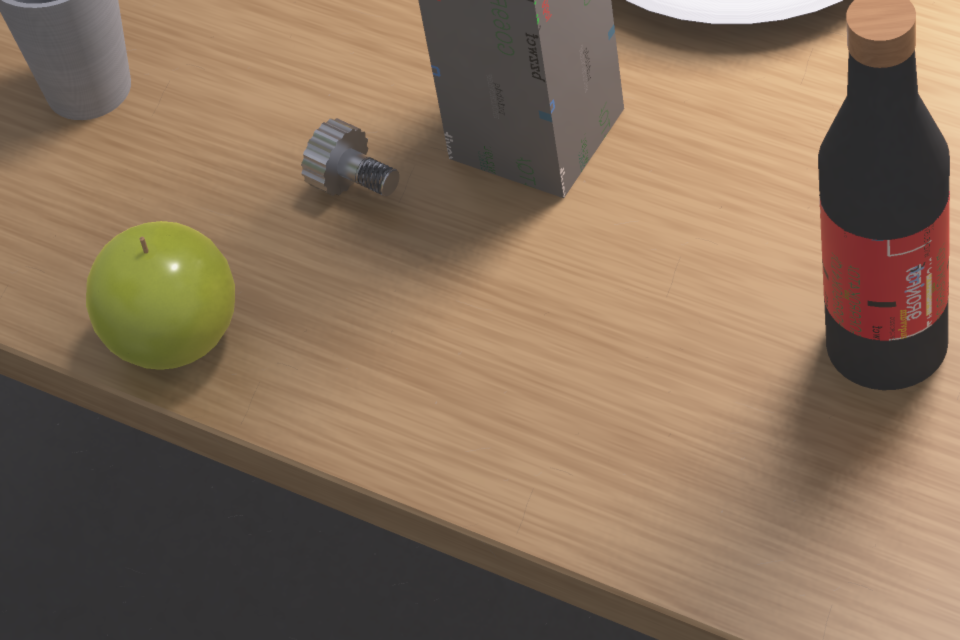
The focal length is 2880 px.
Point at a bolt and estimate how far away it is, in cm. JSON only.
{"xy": [344, 161], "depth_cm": 151.1}
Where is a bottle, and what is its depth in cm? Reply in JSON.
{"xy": [884, 210], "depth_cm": 130.3}
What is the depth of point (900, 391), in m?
1.408
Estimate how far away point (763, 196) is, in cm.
149.5
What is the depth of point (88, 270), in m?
1.520
